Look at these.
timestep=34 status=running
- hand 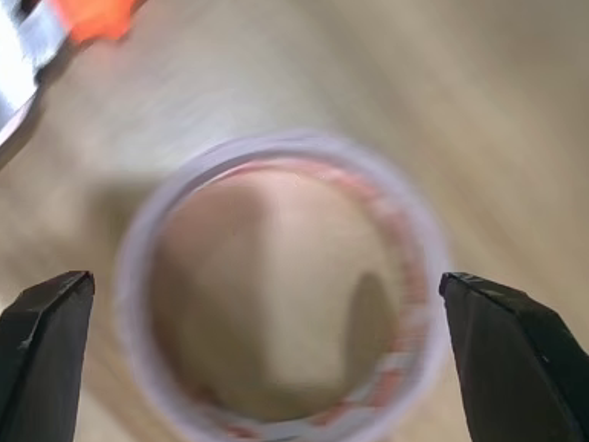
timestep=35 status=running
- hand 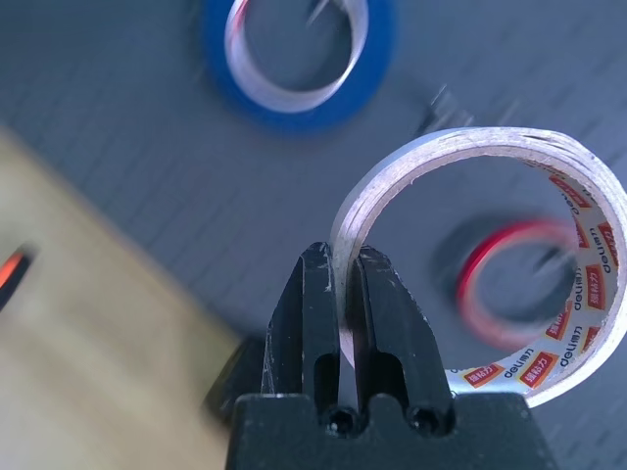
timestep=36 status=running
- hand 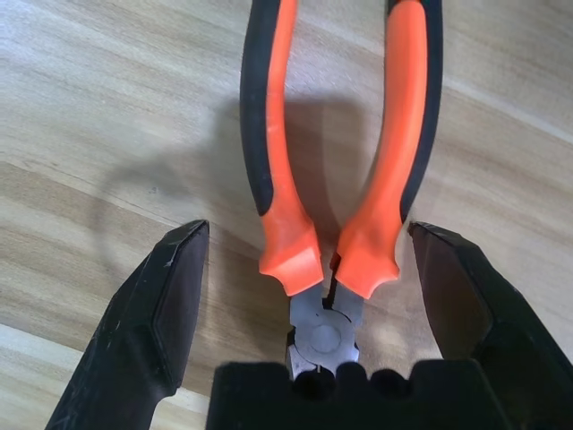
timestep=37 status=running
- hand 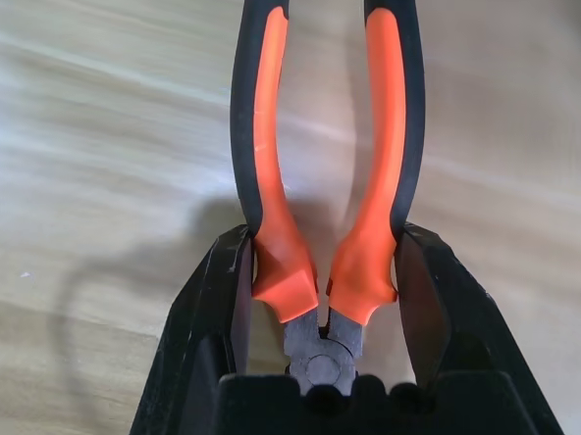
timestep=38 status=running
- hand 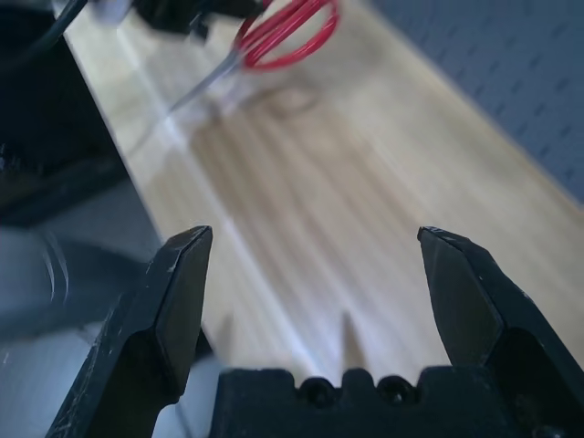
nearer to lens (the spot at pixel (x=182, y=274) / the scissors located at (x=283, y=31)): the spot at pixel (x=182, y=274)
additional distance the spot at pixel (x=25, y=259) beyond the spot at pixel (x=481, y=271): 21 centimeters
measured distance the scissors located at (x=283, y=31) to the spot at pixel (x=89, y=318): 34 centimeters
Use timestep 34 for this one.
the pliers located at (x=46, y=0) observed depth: 14 centimeters
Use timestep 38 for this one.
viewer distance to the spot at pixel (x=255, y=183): 29 centimeters
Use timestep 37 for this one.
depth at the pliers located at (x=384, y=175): 11 centimeters
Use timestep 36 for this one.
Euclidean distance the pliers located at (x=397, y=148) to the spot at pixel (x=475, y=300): 4 centimeters
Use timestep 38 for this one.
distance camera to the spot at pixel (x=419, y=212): 27 centimeters
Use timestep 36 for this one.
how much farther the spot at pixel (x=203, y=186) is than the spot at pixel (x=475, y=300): 3 centimeters
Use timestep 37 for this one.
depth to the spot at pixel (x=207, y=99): 12 centimeters
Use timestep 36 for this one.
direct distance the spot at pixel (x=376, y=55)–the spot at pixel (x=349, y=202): 5 centimeters
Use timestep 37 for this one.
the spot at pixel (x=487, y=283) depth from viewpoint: 13 centimeters
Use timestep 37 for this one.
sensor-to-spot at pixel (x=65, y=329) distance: 11 centimeters
